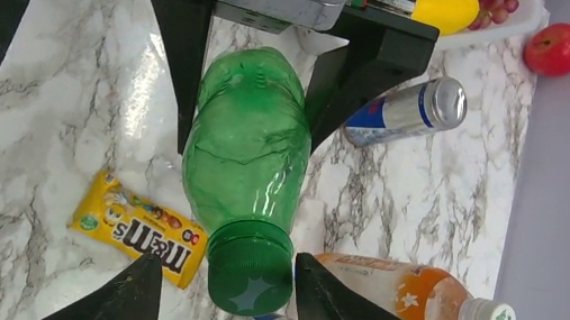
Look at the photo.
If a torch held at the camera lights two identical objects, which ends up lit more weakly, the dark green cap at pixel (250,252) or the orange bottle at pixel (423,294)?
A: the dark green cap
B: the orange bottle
B
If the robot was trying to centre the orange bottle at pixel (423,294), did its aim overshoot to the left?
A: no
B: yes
B
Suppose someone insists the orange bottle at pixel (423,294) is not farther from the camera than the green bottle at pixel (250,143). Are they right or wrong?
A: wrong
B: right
A
